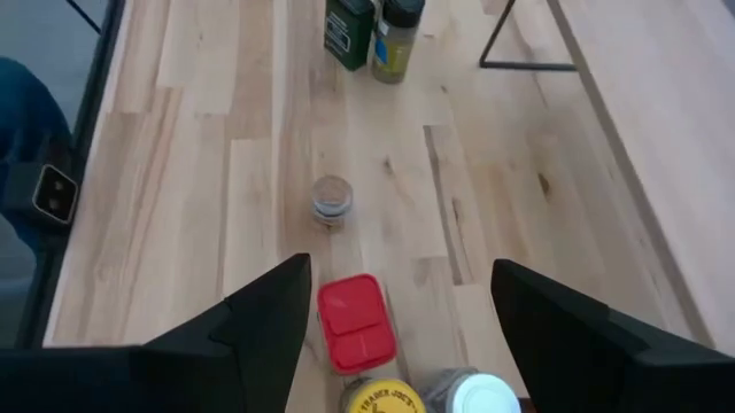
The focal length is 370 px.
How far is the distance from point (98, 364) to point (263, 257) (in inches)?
13.22

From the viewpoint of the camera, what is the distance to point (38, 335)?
12.09 inches

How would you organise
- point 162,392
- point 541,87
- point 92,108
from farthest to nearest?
point 541,87
point 92,108
point 162,392

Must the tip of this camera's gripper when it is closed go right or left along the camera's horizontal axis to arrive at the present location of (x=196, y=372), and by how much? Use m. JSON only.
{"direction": "left", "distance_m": 0.033}

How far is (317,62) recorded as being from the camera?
0.473 metres

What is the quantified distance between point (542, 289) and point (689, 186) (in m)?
0.282

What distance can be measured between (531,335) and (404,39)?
1.295 ft

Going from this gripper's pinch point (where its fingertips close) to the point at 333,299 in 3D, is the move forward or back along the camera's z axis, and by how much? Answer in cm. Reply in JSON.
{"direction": "forward", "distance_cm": 16.1}

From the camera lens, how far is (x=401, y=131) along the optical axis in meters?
0.445

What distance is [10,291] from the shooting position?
922 mm

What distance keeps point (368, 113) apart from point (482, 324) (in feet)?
0.885

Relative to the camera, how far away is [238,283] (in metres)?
0.346

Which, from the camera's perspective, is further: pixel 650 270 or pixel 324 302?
pixel 650 270

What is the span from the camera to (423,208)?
40.5 cm

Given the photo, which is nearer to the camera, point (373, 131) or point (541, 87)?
point (373, 131)

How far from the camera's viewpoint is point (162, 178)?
1.249 feet

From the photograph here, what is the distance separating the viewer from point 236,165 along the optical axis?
15.65 inches

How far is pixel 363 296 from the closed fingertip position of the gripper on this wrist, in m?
0.172

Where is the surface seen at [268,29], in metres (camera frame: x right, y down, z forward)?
(-0.132, -0.237, 0.487)

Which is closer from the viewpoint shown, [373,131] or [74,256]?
[74,256]

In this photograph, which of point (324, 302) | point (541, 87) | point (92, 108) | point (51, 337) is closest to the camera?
point (324, 302)

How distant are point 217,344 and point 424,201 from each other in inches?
14.26

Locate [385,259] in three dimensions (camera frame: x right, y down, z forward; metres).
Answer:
(0.017, 0.052, 0.375)

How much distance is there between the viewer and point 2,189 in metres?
0.316

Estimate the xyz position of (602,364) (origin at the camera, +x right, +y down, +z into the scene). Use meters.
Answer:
(0.040, 0.027, 0.064)

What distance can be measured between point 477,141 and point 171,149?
0.348 meters

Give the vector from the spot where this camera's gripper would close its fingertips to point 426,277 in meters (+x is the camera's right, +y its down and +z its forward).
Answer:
(0.048, 0.050, 0.264)
